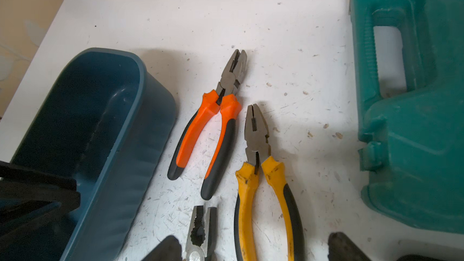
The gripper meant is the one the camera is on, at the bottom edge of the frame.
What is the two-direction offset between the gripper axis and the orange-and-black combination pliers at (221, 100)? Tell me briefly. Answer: 1.5 inches left and 1.3 inches up, roughly.
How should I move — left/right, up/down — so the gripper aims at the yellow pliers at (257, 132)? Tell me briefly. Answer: Just 0.2 inches right and 0.6 inches up.
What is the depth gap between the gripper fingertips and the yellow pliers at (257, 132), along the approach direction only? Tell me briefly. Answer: Estimated 4.2 inches.
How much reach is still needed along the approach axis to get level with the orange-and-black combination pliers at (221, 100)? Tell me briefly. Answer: 6.0 inches in the pointing direction.
